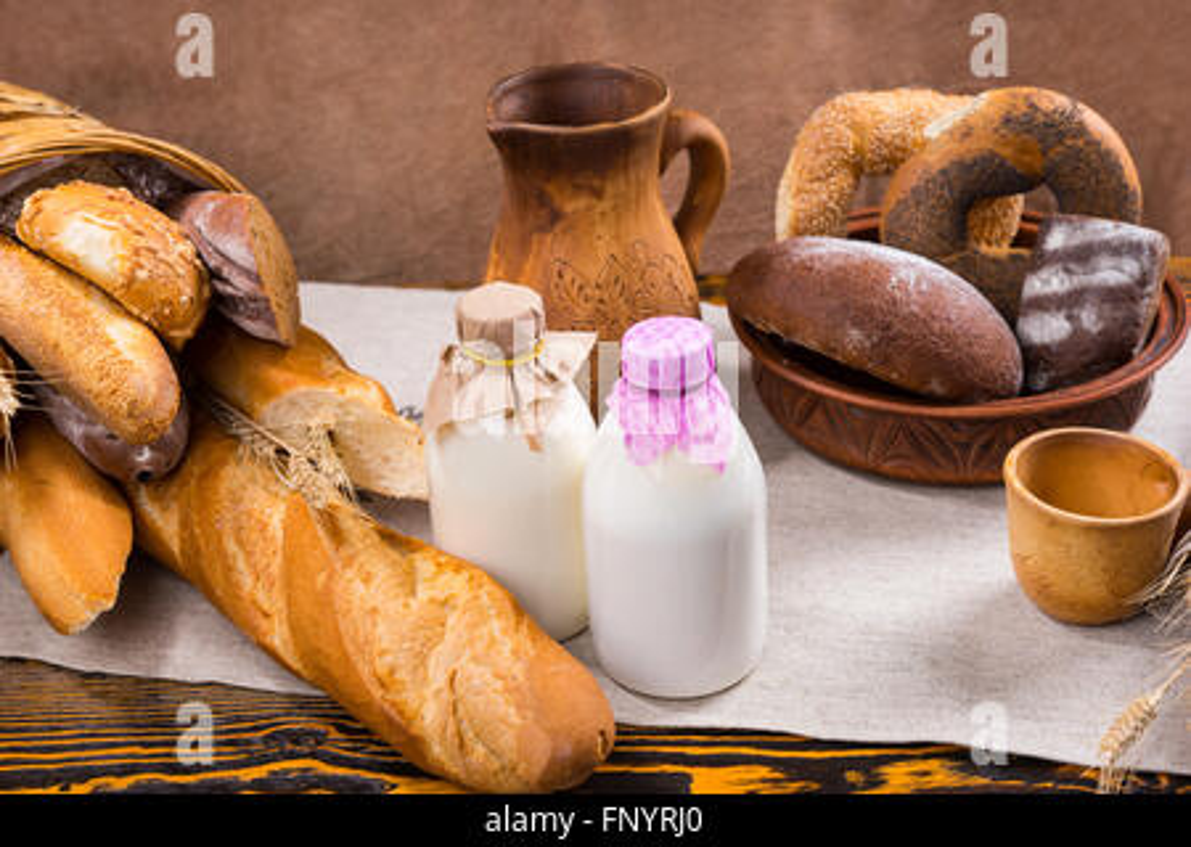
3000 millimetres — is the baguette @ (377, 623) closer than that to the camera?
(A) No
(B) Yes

B

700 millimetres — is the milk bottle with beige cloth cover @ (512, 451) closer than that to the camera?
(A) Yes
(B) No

B

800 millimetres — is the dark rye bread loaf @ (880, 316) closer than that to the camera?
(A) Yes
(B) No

B

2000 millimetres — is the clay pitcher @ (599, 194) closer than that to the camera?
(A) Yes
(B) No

A

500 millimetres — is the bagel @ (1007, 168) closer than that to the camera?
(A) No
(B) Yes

A

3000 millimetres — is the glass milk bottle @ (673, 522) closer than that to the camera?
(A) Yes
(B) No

A

